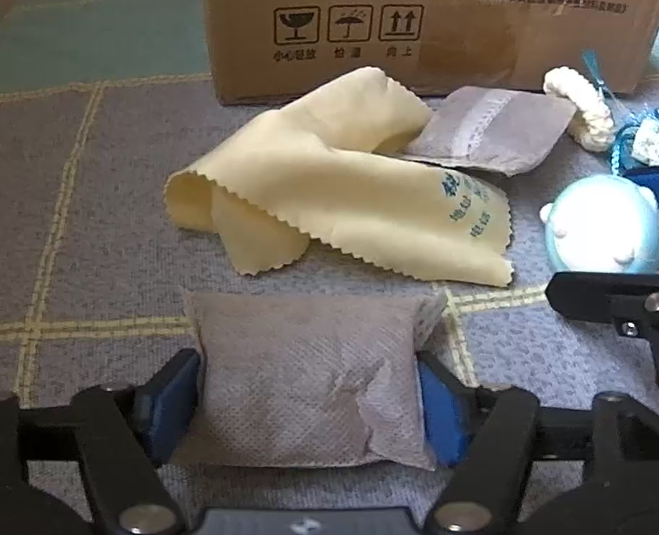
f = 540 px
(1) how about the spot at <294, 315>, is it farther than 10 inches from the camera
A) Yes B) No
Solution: B
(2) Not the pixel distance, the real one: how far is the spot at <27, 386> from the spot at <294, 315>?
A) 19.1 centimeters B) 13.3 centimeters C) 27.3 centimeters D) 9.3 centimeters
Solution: D
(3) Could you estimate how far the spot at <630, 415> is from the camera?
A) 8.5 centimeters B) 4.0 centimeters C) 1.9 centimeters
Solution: A
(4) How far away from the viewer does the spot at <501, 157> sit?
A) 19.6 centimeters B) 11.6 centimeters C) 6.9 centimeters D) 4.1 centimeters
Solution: A
